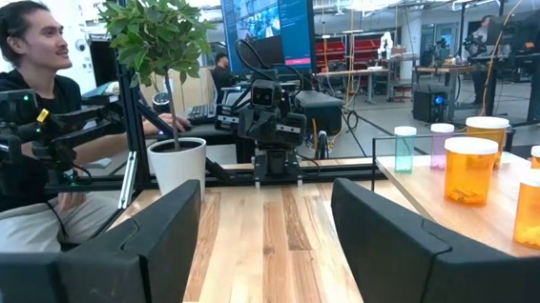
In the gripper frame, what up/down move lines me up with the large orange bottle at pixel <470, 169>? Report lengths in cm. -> Shift 8.3 cm down.
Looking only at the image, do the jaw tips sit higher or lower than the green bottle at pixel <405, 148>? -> The jaw tips are lower in the image.
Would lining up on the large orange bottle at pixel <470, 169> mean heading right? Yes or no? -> yes
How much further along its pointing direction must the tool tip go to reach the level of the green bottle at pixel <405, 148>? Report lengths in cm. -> That'd be 30.2 cm.
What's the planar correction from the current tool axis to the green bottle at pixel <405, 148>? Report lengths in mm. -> It's 220 mm right and 105 mm down in the gripper's frame.
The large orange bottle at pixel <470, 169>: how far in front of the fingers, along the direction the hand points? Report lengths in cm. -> Roughly 18.9 cm ahead of the tips.
